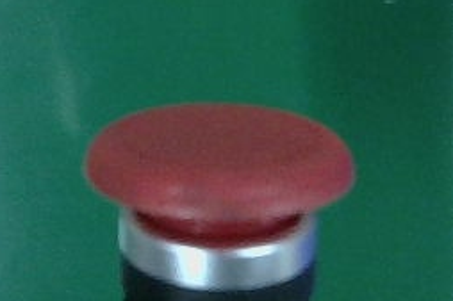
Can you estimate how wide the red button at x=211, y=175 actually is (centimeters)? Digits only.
4.3

